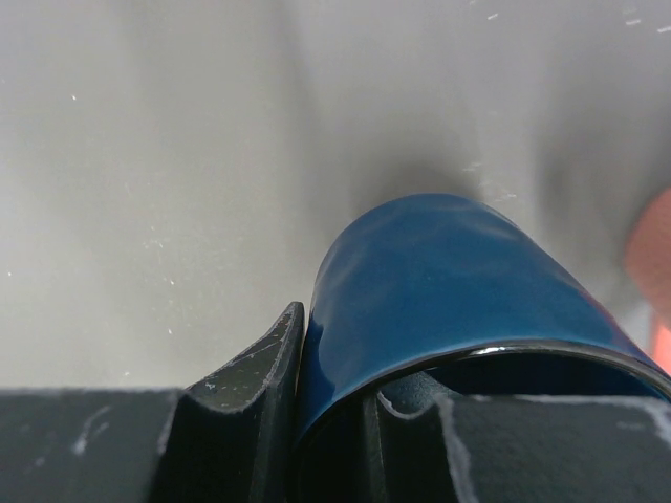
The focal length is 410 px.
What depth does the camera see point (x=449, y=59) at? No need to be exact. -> It's about 15cm away.
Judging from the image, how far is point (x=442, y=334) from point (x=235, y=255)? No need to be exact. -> Close to 13cm.
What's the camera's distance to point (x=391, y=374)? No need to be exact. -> Estimated at 7cm.
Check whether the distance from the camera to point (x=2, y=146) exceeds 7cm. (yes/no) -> yes
